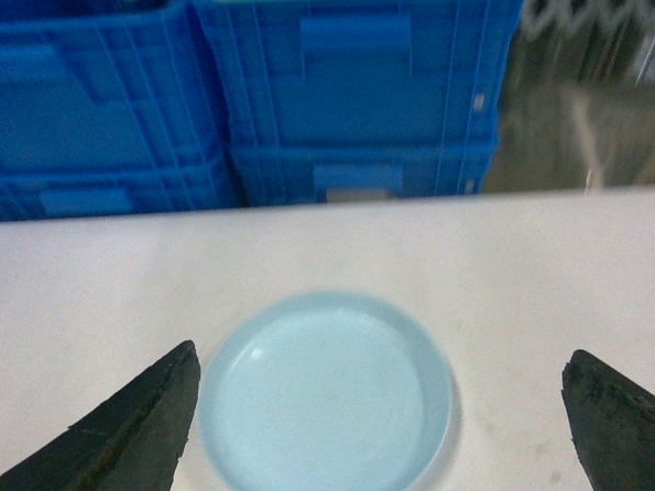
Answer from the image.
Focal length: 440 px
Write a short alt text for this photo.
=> A pale blue plate sits on a white tabletop between two dark gripper fingers, with blue plastic crates behind it.
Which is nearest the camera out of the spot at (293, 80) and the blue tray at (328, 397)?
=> The blue tray at (328, 397).
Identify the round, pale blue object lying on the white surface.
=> It is a plate.
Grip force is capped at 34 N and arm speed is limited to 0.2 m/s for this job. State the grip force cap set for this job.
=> The grip force is capped at 34 N.
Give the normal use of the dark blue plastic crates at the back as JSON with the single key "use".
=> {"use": "storing and carrying items"}
